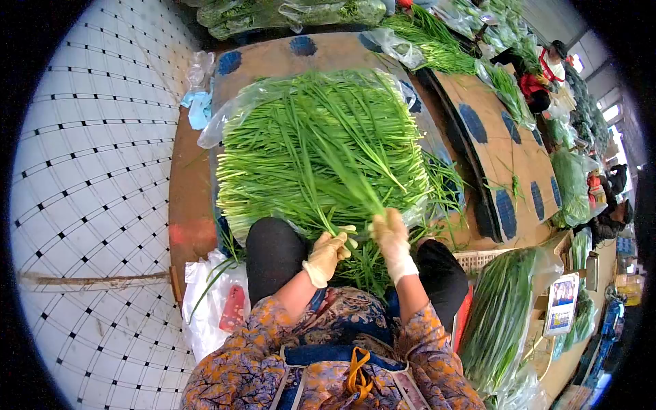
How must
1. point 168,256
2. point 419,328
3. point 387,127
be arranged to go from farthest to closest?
point 168,256
point 387,127
point 419,328

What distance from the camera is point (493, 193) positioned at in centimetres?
72.6

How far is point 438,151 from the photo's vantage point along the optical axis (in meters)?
0.793

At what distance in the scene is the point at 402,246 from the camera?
379 millimetres

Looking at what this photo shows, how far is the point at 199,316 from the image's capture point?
1.642 feet

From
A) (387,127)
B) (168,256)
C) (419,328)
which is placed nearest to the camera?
(419,328)

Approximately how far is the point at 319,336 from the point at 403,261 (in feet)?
0.729

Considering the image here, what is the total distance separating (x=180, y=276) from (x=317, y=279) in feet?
2.476

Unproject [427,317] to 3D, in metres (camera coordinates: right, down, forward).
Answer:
(0.177, 0.183, 0.326)

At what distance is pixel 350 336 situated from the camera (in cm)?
38.9

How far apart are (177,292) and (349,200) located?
0.856m

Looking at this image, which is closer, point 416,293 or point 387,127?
point 416,293

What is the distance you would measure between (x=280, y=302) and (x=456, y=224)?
2.887 ft

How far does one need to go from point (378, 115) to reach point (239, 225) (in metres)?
0.479

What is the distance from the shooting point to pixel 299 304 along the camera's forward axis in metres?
0.377

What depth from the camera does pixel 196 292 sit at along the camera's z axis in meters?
0.530

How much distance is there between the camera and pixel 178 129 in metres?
0.847

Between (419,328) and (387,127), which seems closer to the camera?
(419,328)

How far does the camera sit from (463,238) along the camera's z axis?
0.889m

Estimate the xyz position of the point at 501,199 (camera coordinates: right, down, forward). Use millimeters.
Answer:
(777, -82, 723)

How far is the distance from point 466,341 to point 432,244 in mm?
368

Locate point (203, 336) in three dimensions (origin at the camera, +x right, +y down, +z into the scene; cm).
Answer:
(-39.6, 36.8, 48.6)
